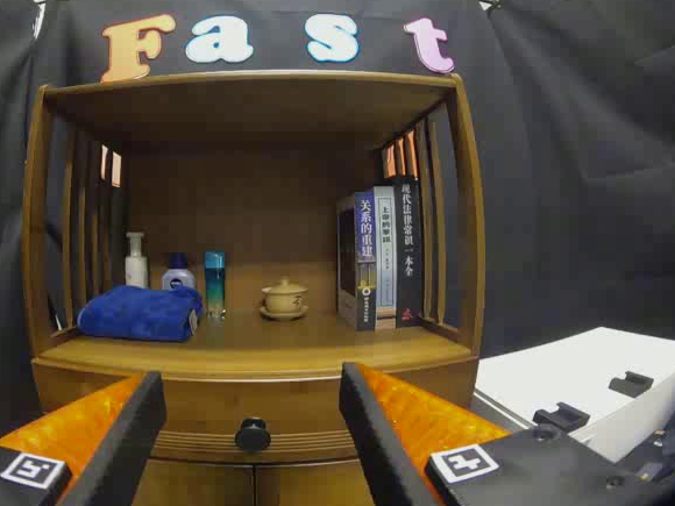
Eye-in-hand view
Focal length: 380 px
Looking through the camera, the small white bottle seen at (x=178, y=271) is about 691 mm away.
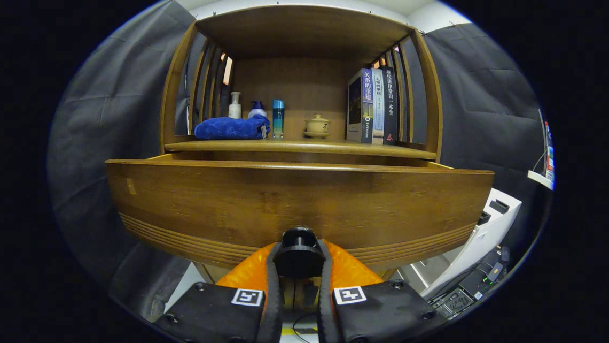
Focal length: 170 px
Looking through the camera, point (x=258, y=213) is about 157 mm away.
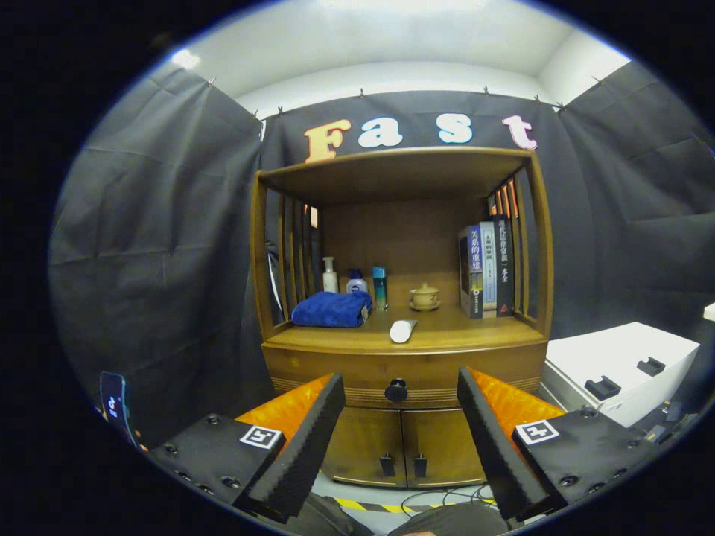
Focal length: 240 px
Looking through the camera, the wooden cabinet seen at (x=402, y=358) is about 388 mm away.
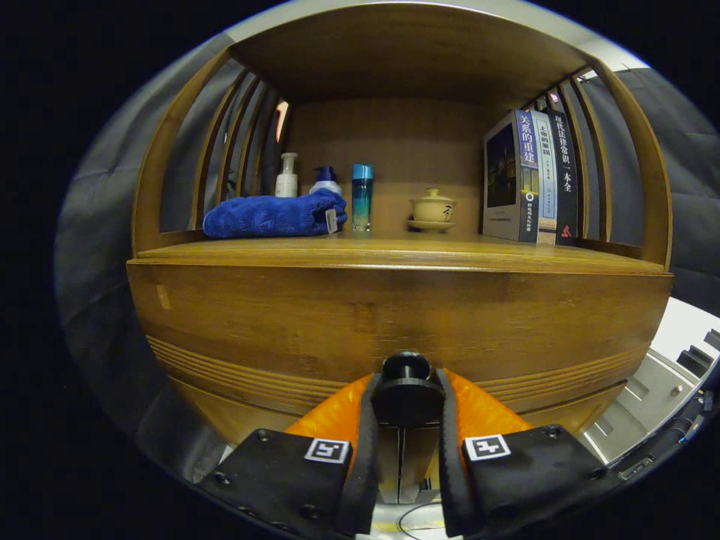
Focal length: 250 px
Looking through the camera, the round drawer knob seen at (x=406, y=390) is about 104 mm away.
